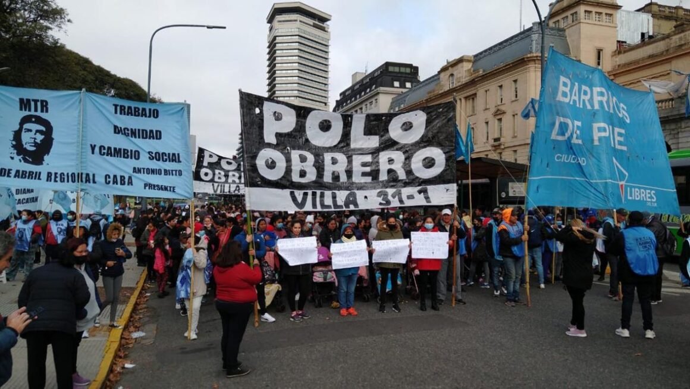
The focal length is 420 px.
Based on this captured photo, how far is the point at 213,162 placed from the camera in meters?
17.5

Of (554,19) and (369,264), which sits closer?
(369,264)

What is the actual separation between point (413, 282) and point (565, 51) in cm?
4614

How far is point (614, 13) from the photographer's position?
4606cm

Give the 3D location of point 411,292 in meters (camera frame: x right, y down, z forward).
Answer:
(1.45, 2.12, 9.20)

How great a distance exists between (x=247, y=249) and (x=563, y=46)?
1942 inches

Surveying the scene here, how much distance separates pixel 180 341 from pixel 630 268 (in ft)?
22.1

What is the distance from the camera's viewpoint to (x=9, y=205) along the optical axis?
1024cm

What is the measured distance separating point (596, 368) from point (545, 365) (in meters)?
0.59

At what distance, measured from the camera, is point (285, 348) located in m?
5.88

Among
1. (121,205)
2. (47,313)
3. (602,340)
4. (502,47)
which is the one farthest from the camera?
(502,47)

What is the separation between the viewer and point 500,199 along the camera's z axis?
23641mm

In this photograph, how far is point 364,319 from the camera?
7.34 m

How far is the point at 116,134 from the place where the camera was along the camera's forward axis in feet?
20.5

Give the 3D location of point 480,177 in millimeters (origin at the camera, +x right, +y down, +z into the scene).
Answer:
(7280, -896, 22812)

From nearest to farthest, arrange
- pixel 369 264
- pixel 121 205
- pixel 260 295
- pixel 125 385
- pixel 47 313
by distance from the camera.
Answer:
pixel 47 313, pixel 125 385, pixel 260 295, pixel 369 264, pixel 121 205

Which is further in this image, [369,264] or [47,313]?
[369,264]

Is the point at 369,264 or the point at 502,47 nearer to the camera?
the point at 369,264

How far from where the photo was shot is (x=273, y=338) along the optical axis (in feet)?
20.9

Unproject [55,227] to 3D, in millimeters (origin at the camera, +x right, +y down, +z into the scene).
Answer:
(-6218, 702, 9094)

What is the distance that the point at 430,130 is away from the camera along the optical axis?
817 centimetres

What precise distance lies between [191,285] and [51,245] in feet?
14.9

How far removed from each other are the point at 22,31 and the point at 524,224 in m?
30.6
